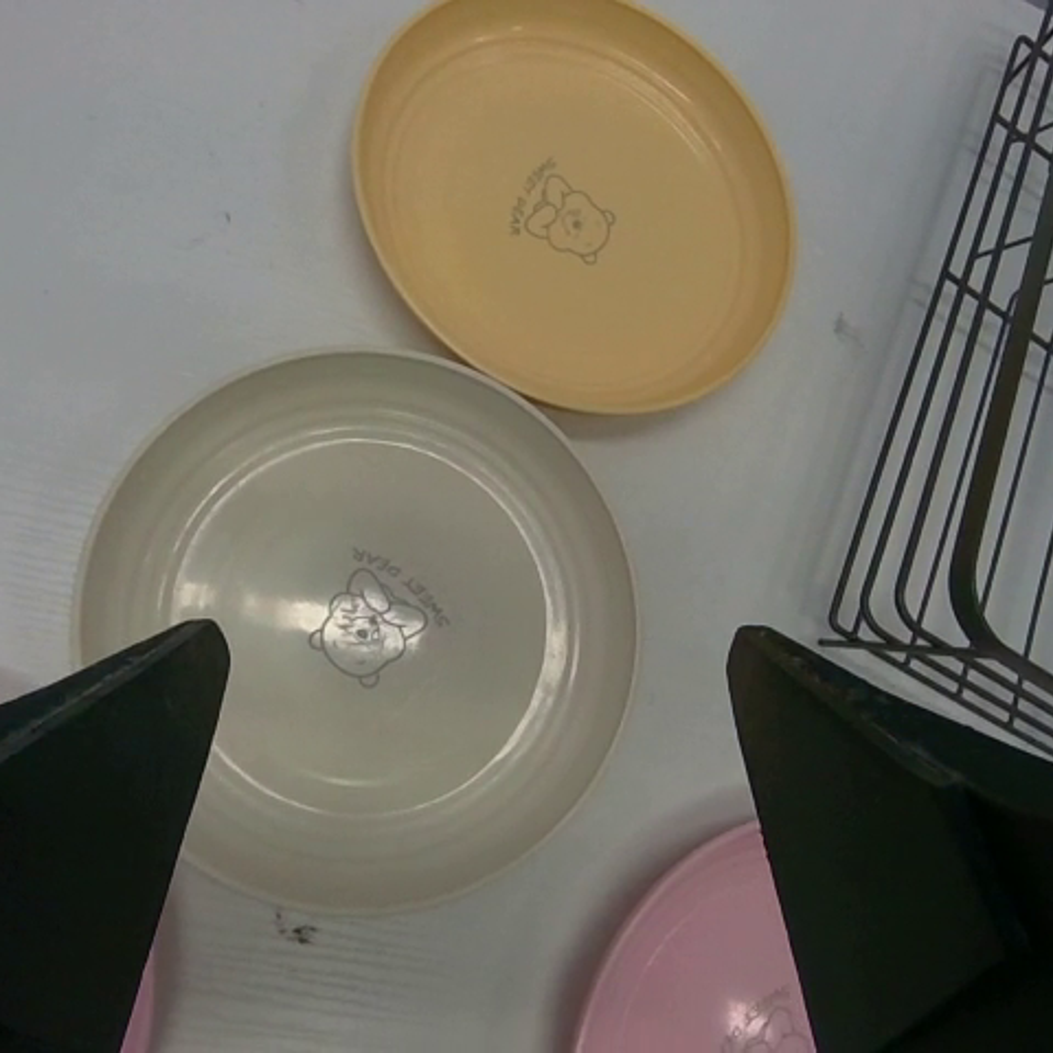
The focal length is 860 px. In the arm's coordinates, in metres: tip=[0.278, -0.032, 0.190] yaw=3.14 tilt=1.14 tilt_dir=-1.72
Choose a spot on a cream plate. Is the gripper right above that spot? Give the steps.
Cream plate: pixel (365, 615)
Spot straight below the gripper: (342, 692)
Offset right in the image ≈ 0.007 m
Offset up in the image ≈ 0.029 m
Image right, in the arm's axes = (cos(yaw), sin(yaw)) = (cos(3.14), sin(3.14)) = (-1.000, 0.002)
Image up, in the arm's axes = (-sin(yaw), cos(yaw)) = (-0.002, -1.000)
Move = offset right × image right + offset up × image up = 0.007 × (-1.000, 0.002) + 0.029 × (-0.002, -1.000) = (-0.007, -0.029) m
Target = tip + move = (0.278, -0.032) + (-0.007, -0.029) = (0.271, -0.061) m
Length of the move = √((-0.007)² + (-0.029)²) = 0.030 m
Lined up (within 0.02 m)? 0.030 ≥ 0.02, so no
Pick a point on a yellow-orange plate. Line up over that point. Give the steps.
Yellow-orange plate: pixel (573, 198)
Spot straight below the gripper: (342, 692)
Offset right in the image ≈ 0.090 m
Offset up in the image ≈ 0.218 m
Image right, in the arm's axes = (cos(yaw), sin(yaw)) = (cos(3.14), sin(3.14)) = (-1.000, 0.002)
Image up, in the arm's axes = (-sin(yaw), cos(yaw)) = (-0.002, -1.000)
Move = offset right × image right + offset up × image up = 0.090 × (-1.000, 0.002) + 0.218 × (-0.002, -1.000) = (-0.090, -0.218) m
Target = tip + move = (0.278, -0.032) + (-0.090, -0.218) = (0.188, -0.250) m
Length of the move = √((-0.090)² + (-0.218)²) = 0.236 m
Lined up before the move (within 0.02 m)? 0.236 ≥ 0.02, so no
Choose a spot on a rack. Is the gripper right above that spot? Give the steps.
Rack: pixel (1014, 374)
Spot straight below the gripper: (342, 692)
Offset right in the image ≈ 0.219 m
Offset up in the image ≈ 0.111 m
Image right, in the arm's axes = (cos(yaw), sin(yaw)) = (cos(3.14), sin(3.14)) = (-1.000, 0.002)
Image up, in the arm's axes = (-sin(yaw), cos(yaw)) = (-0.002, -1.000)
Move = offset right × image right + offset up × image up = 0.219 × (-1.000, 0.002) + 0.111 × (-0.002, -1.000) = (-0.219, -0.111) m
Target = tip + move = (0.278, -0.032) + (-0.219, -0.111) = (0.059, -0.143) m
Length of the move = √((-0.219)² + (-0.111)²) = 0.246 m
Lined up (within 0.02 m)? 0.246 ≥ 0.02, so no
